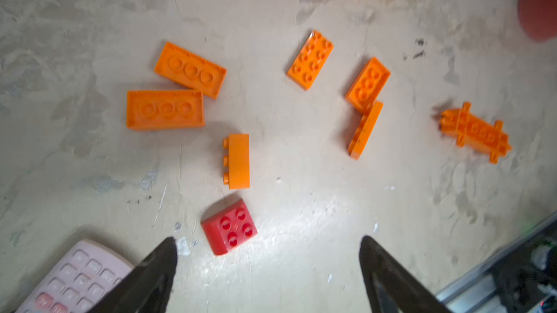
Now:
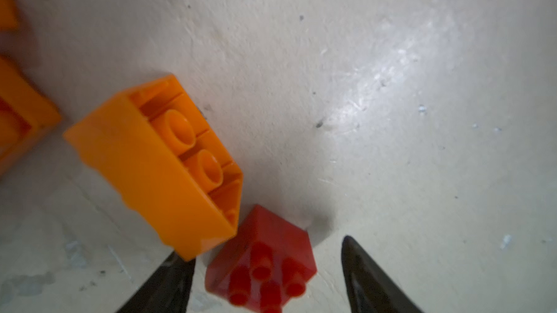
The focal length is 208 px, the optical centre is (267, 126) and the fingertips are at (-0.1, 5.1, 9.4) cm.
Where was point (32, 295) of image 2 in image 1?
[99, 191]
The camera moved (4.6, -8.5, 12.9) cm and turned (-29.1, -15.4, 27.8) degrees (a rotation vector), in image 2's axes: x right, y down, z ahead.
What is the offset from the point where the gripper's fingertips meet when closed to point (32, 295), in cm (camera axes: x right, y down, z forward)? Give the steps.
Same point in image 1: (99, 191)
Lens distortion: small
Corrected for the turn = (99, 191) rotated by (29.1, 15.4, -27.8) degrees = (200, 129)
Shift in x = 200 - 32 = 168 px
Pixels from centre = 200 - 267 = -67 px
Depth = (focal length * move right - pixels from centre * move ahead) / shift = (208 * 4.6 - (-67) * 12.9) / 168 = (956.8 - (-864.3)) / 168 = 1821.1 / 168 = 10.8 cm
Right of the camera ≈ -12.2 cm
Down from the camera ≈ 8.3 cm
Offset = (right, down, depth) - fingertips = (-12.2, 8.3, 10.8) - (-0.1, 5.1, 9.4) = (-12.1, 3.2, 1.4) cm
Between the fingers? no
